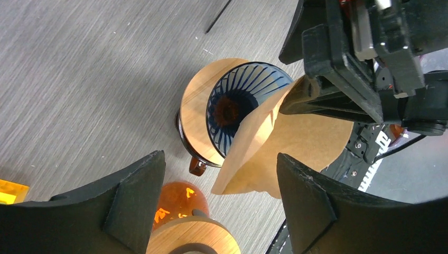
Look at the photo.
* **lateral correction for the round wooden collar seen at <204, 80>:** Left.
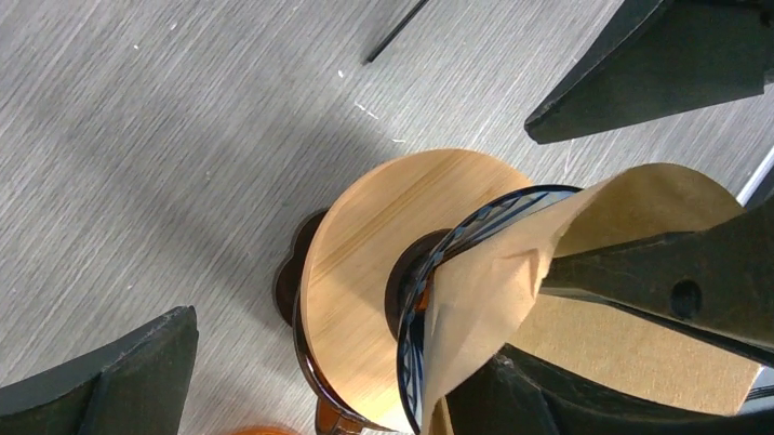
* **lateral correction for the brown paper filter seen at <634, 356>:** Right.
